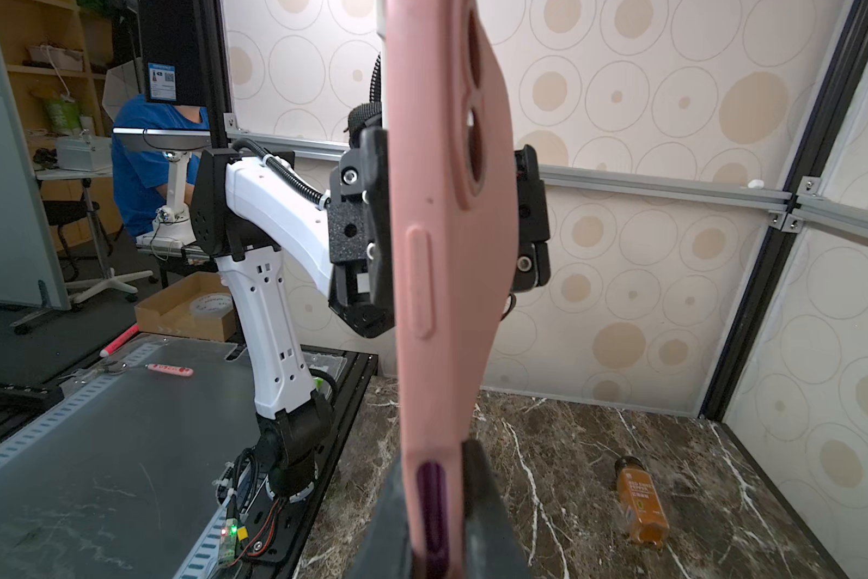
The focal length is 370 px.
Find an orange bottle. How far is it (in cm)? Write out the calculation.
Position in the image: (636, 493)
Opposite edges: (620, 510), (658, 496)
Span in pixels = √((658 - 620)² + (510 - 496)²) = 40 px
Actual span ≈ 5.5 cm
Distance = focal length × actual span / span in pixels = 370 × 5.5 / 40 = 50.9 cm
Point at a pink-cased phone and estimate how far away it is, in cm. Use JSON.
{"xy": [451, 162], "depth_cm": 5.9}
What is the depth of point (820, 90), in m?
0.598
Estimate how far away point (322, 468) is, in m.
0.556
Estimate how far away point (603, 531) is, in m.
0.515
